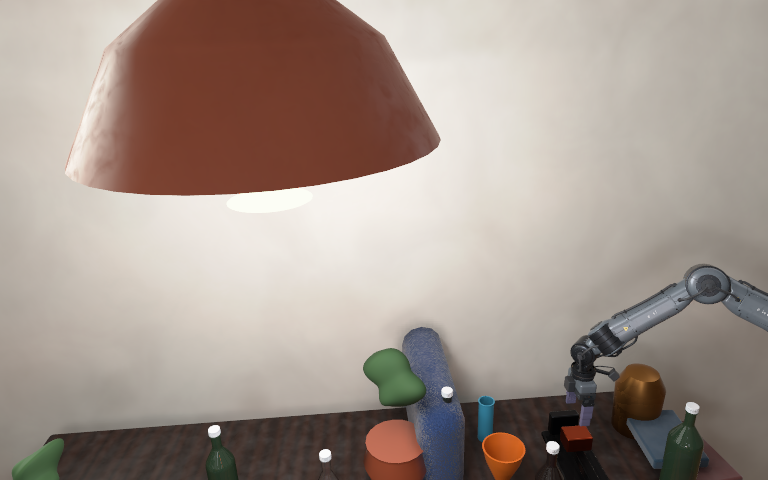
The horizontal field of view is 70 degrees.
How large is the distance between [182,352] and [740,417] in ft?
7.12

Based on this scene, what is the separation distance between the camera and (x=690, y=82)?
168.3cm

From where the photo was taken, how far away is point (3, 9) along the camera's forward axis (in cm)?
147.8

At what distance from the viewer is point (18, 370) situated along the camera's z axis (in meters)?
1.89

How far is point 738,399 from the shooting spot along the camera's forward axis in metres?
2.16

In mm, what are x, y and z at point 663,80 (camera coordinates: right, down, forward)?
(853, -487, 1675)

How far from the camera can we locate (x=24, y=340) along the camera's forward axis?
1.84m

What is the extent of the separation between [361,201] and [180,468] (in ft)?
3.32

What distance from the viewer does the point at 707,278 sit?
53.98 inches

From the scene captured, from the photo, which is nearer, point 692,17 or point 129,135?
point 129,135

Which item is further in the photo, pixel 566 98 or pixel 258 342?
pixel 258 342

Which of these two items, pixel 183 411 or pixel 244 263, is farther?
pixel 183 411

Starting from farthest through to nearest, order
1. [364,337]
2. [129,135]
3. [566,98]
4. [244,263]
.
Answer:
1. [364,337]
2. [244,263]
3. [566,98]
4. [129,135]

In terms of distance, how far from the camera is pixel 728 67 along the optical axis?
65.93 inches

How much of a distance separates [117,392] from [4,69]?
3.622 feet

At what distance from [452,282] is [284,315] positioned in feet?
1.93

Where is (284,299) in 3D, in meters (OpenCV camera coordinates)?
(-0.337, 0.201, 1.858)

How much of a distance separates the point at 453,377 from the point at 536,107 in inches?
39.32

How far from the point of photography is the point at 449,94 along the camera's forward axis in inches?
64.76

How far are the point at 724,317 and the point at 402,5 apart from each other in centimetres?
159.4

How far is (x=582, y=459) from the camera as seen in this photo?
5.317 feet

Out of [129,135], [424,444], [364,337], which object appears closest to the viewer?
[129,135]

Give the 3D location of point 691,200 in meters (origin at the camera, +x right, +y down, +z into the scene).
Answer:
(1.025, -0.132, 1.830)
